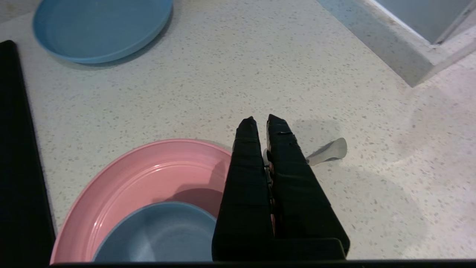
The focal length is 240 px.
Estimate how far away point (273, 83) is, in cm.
30.6
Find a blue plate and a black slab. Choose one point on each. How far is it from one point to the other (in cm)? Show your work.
Blue plate: pixel (100, 30), depth ~ 35.9 cm
Black slab: pixel (15, 149), depth ~ 28.1 cm
Gap across the image ~ 18.2 cm
Depth gap = 35.9 - 28.1 = 7.8 cm
Straight-line distance = sqrt(gap across the image**2 + depth gap**2) = sqrt(18.2**2 + 7.8**2) = 19.8 cm
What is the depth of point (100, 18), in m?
0.370
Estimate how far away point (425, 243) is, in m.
0.217
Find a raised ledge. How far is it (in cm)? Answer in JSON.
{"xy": [390, 48], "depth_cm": 29.1}
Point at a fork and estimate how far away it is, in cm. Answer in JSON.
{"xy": [328, 151], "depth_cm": 25.7}
